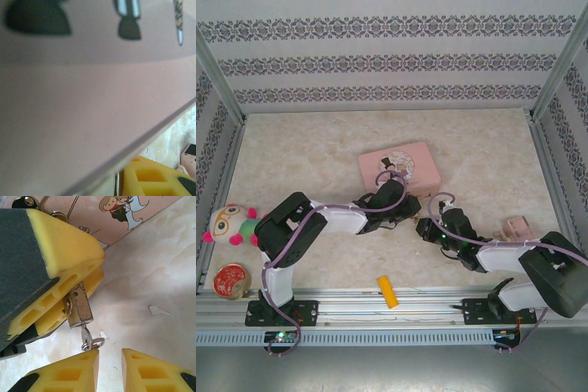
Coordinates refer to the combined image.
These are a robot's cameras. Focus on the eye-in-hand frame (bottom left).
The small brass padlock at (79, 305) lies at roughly 0.085 metres from the camera.
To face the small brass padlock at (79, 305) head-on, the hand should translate 0.016 metres to the left and 0.031 metres up.
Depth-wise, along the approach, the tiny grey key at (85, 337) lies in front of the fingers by 0.009 metres.
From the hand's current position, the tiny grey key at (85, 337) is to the left.
